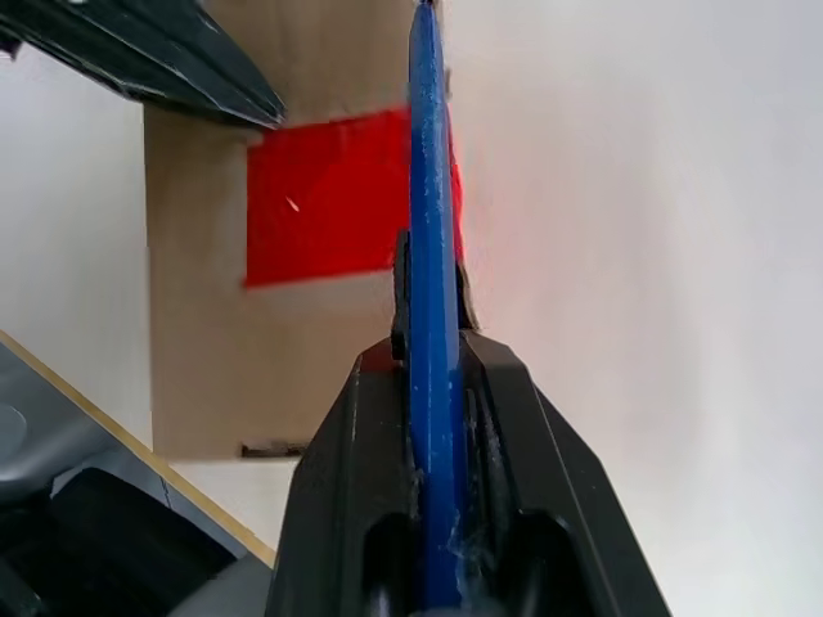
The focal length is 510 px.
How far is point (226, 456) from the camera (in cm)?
13.5
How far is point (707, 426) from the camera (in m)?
0.183
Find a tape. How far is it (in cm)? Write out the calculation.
Position in the image: (322, 193)
Opposite edges: (327, 124), (327, 277)
Size in the image = 277 - 124 = 153 px
Physical size ≈ 4.4 cm
Depth = focal length × physical size / size in the image = 510 × 4.4 / 153 = 14.7 cm
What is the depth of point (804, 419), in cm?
17.6
